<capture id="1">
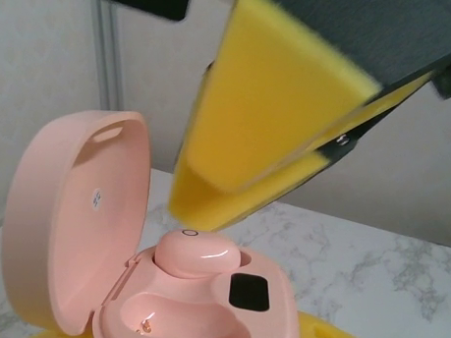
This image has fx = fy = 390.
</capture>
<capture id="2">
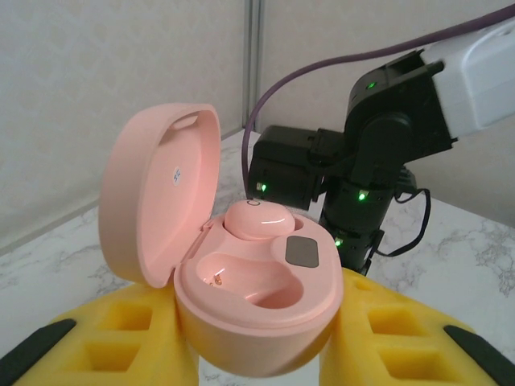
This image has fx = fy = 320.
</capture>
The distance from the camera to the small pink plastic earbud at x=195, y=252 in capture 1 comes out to 9.2 centimeters.
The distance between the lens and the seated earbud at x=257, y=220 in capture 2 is 9.3 centimeters.
